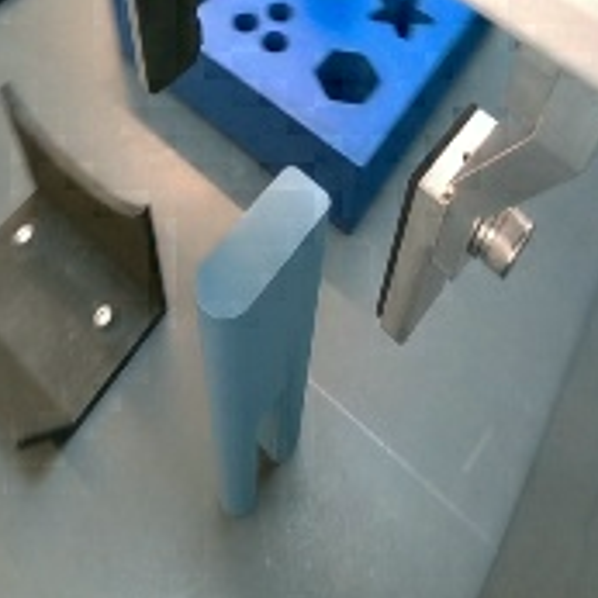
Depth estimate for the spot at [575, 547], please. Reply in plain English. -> The z-distance from the camera to the spot at [575, 547] is 259 millimetres.
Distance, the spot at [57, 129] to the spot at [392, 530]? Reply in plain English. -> The straight-line distance between the spot at [57, 129] and the spot at [392, 530] is 314 millimetres.
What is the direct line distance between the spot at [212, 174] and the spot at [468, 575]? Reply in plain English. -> From the spot at [212, 174] to the spot at [468, 575] it is 247 millimetres.
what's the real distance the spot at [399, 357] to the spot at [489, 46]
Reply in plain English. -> Measured point to point, the spot at [399, 357] and the spot at [489, 46] are 248 millimetres apart.
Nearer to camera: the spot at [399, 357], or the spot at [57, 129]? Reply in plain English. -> Of the spot at [399, 357] and the spot at [57, 129], the one in front from the camera's view is the spot at [399, 357].
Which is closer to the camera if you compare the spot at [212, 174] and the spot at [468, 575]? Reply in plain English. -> Between the spot at [212, 174] and the spot at [468, 575], the one more in the foreground is the spot at [468, 575].
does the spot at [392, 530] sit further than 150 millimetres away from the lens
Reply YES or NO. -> YES
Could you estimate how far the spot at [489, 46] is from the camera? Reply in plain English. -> The camera sees the spot at [489, 46] at a depth of 462 millimetres.
